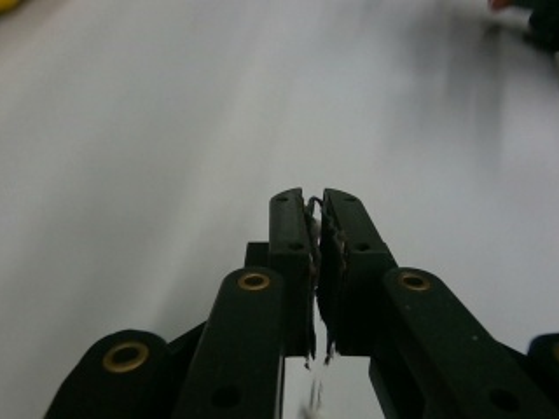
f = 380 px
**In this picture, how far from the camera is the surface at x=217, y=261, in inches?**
6.5 inches

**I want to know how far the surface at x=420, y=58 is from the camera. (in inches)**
10.3 inches

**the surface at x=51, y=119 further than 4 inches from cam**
Yes

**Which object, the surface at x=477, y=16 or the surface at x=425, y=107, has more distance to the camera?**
The surface at x=477, y=16

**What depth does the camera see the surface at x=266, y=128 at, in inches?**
8.1 inches

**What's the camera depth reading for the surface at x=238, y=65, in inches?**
8.9 inches

